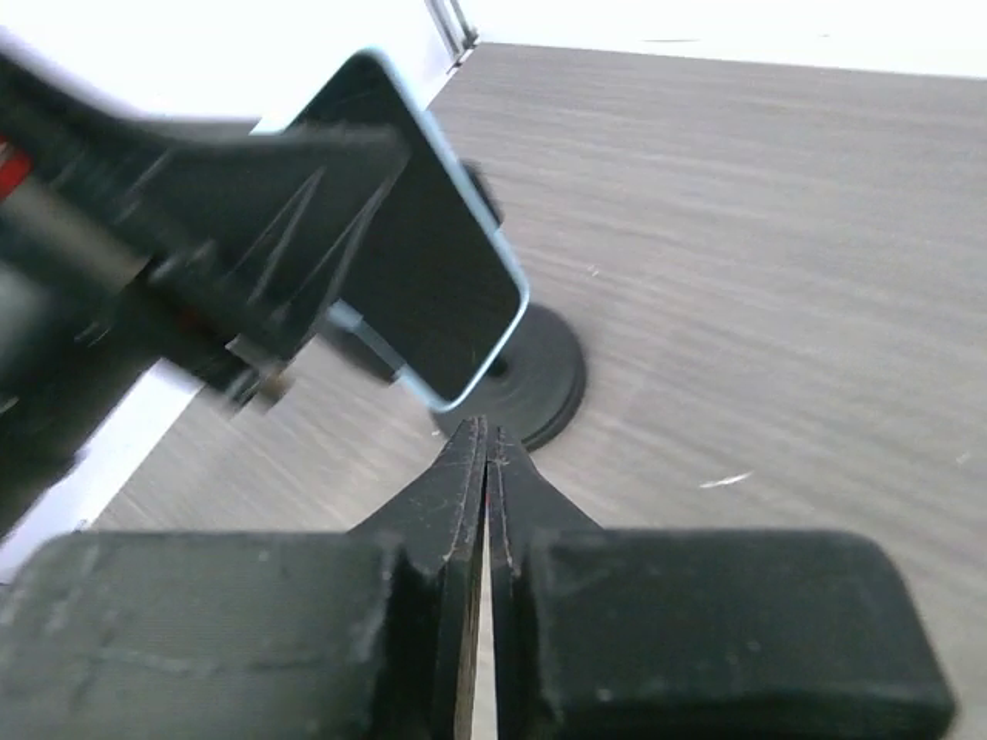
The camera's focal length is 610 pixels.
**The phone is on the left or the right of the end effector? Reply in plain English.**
Going by the photo, left.

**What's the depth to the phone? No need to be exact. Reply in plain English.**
Roughly 10 inches.

